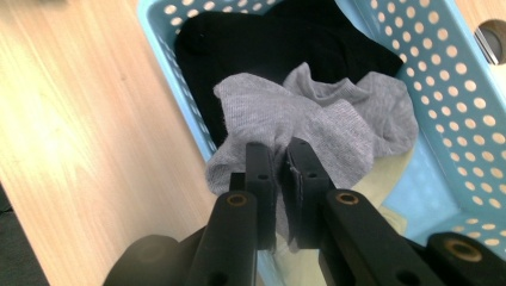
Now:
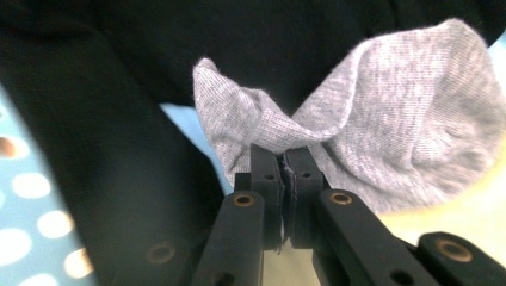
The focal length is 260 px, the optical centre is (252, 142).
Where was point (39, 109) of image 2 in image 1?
[194, 85]
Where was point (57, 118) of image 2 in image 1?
[200, 90]
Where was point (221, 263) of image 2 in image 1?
on the gripper
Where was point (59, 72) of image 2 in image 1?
[199, 70]
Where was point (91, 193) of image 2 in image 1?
[213, 124]
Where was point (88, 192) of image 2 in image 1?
[212, 123]
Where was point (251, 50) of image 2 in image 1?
[283, 74]
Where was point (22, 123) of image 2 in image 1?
[190, 89]
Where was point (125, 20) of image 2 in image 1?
[226, 51]
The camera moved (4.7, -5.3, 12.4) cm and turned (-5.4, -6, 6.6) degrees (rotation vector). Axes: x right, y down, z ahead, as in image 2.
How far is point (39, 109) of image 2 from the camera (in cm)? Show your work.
In image 1: (194, 85)
Lens distortion: small
Without the rotation = (194, 85) rotated by (5.4, 6, -6.6) degrees = (213, 66)
Disparity in x = 213 − 39 = 174 px
Pixels from centre = 213 − 252 = -39 px
Depth = (focal length × move right − pixels from centre × move ahead) / disparity = (260 × 4.7 − (-39) × 12.4) / 174 = (1222 − (-483.6)) / 174 = 1705.6 / 174 = 9.8 cm
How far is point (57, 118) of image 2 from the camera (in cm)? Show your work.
In image 1: (200, 90)
Lens distortion: small
Without the rotation = (200, 90) rotated by (5.4, 6, -6.6) degrees = (220, 70)
Disparity in x = 220 − 57 = 163 px
Pixels from centre = 220 − 252 = -32 px
Depth = (focal length × move right − pixels from centre × move ahead) / disparity = (260 × 4.7 − (-32) × 12.4) / 163 = (1222 − (-396.8)) / 163 = 1618.8 / 163 = 9.9 cm
